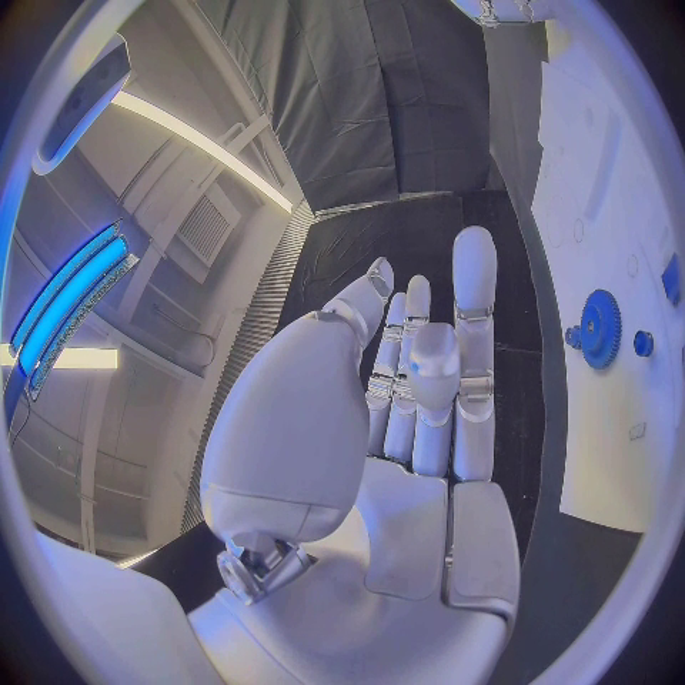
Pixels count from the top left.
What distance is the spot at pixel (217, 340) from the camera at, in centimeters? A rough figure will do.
The spot at pixel (217, 340) sits about 158 cm away.

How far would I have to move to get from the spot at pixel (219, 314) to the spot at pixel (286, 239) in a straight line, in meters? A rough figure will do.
Roughly 0.84 m in a straight line.

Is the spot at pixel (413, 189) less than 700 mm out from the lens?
Nope

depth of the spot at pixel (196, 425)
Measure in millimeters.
Roughly 1282 mm from the viewpoint.

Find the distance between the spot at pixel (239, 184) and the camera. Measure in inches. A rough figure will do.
Around 63 in.

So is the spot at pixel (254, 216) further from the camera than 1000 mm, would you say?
Yep

